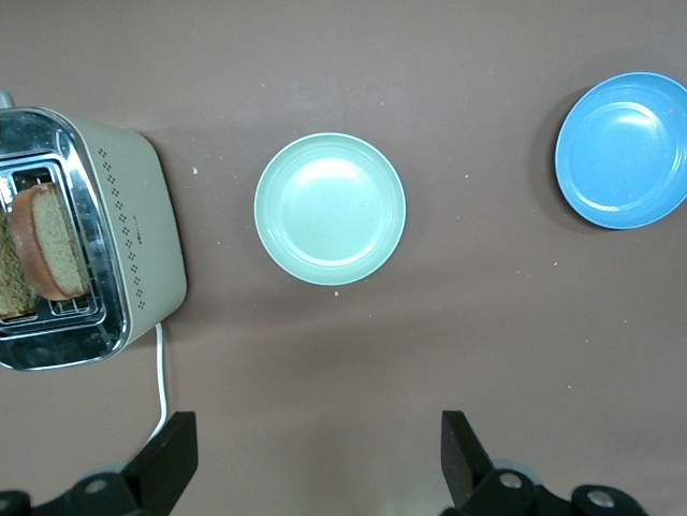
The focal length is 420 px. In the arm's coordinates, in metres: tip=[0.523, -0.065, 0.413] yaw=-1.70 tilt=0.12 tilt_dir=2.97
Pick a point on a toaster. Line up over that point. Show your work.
Toaster: at (103, 167)
Spot straight below the gripper: (340, 245)
Gap right in the picture: about -0.229 m
Gap up in the picture: about 0.107 m
Picture right, in the arm's axes = (cos(yaw), sin(yaw)) = (cos(-1.70), sin(-1.70)) = (-0.129, -0.992)
Picture up, in the arm's axes = (-sin(yaw), cos(yaw)) = (0.992, -0.129)
Move = gap right * picture right + gap up * picture up = -0.229 * (-0.129, -0.992) + 0.107 * (0.992, -0.129) = (0.136, 0.213) m
New position = tip + move = (0.523, -0.065) + (0.136, 0.213) = (0.659, 0.148) m
Length of the move = sqrt(0.136^2 + 0.213^2) = 0.253 m
Lined up already (within 0.02 m)? 0.253 >= 0.02, so no
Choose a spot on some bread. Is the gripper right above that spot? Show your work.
Bread: at (48, 253)
Spot straight below the gripper: (340, 245)
Gap right in the picture: about -0.247 m
Gap up in the picture: about 0.034 m
Picture right, in the arm's axes = (cos(yaw), sin(yaw)) = (cos(-1.70), sin(-1.70)) = (-0.129, -0.992)
Picture up, in the arm's axes = (-sin(yaw), cos(yaw)) = (0.992, -0.129)
Move = gap right * picture right + gap up * picture up = -0.247 * (-0.129, -0.992) + 0.034 * (0.992, -0.129) = (0.066, 0.241) m
New position = tip + move = (0.523, -0.065) + (0.066, 0.241) = (0.589, 0.176) m
Length of the move = sqrt(0.066^2 + 0.241^2) = 0.250 m
Lined up (within 0.02 m)? 0.250 >= 0.02, so no
